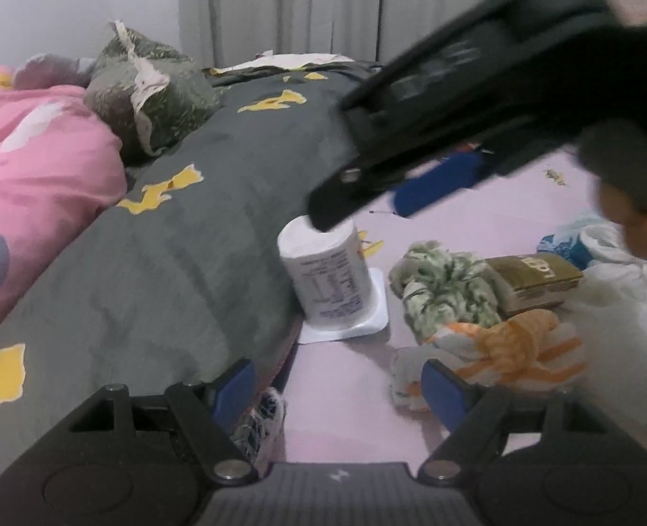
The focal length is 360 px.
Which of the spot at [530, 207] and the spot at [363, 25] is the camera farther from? the spot at [363, 25]
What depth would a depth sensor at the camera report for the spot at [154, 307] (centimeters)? about 16.9 centimetres
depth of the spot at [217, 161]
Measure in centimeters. about 28.8 centimetres
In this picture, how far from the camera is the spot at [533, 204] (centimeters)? about 40.0 centimetres
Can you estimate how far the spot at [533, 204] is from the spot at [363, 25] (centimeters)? about 222.2 centimetres
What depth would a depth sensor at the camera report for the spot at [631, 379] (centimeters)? about 16.1 centimetres
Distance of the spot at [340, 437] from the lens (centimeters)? about 17.8 centimetres
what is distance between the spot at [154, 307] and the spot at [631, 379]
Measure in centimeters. about 29.8 centimetres
